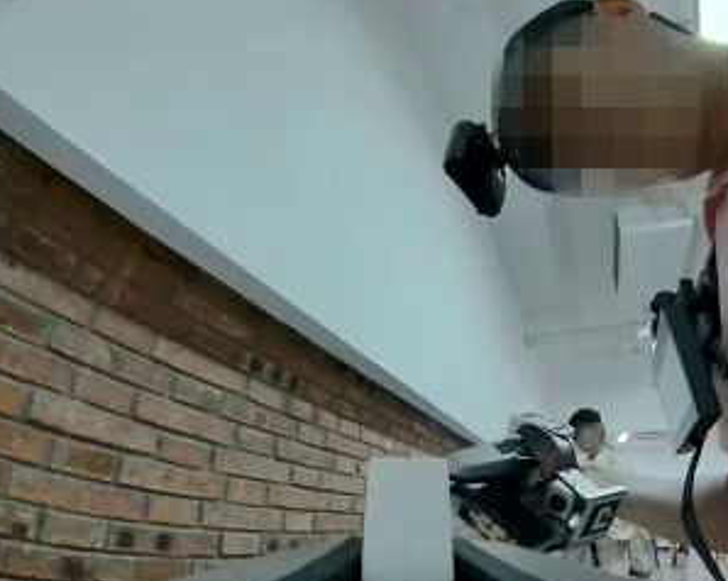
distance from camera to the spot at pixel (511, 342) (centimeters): 292.4
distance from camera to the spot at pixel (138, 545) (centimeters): 50.0
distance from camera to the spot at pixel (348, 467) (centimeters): 104.7
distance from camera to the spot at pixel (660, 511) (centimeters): 26.9
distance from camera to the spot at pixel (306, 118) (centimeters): 94.1
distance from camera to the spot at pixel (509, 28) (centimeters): 158.7
